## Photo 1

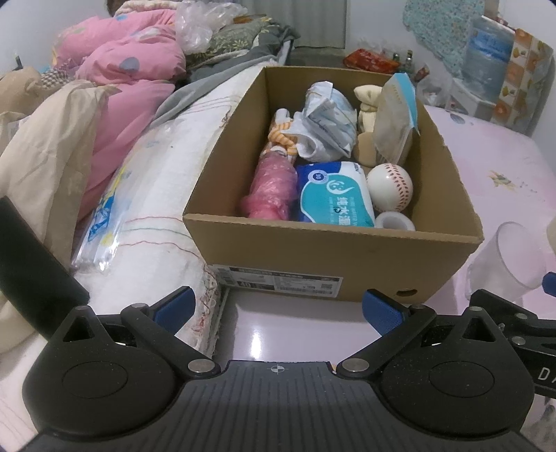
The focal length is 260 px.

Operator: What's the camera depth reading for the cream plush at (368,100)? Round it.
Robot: 13 inches
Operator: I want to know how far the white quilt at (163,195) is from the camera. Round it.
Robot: 9 inches
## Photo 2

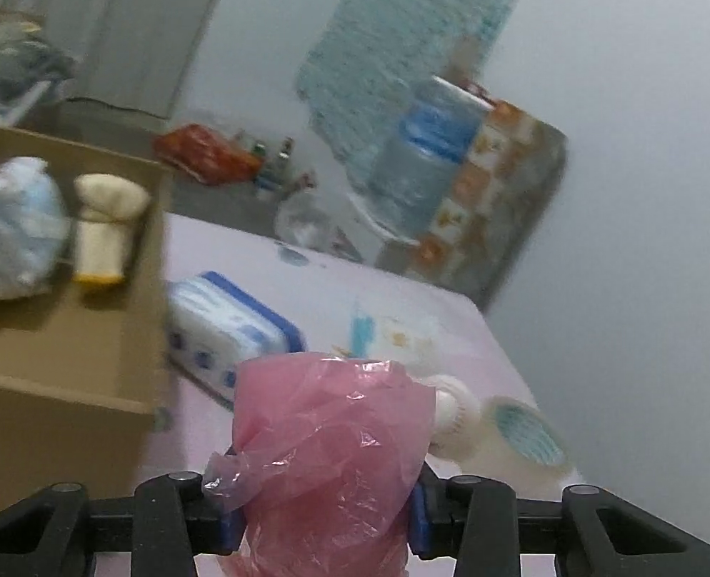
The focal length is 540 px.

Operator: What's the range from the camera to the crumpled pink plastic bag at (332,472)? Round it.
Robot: 4 inches
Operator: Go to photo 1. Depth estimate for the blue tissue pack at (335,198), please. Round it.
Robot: 9 inches
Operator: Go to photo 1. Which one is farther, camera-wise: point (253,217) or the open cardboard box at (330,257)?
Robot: point (253,217)
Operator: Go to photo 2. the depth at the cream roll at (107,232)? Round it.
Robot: 16 inches
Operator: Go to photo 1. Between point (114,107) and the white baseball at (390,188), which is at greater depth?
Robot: point (114,107)
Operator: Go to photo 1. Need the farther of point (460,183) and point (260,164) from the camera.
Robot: point (260,164)
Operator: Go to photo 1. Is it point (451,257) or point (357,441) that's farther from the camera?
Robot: point (451,257)
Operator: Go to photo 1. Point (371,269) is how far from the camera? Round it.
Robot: 7 inches
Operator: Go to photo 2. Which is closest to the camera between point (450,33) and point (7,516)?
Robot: point (7,516)
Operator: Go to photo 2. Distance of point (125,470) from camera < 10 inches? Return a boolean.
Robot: true
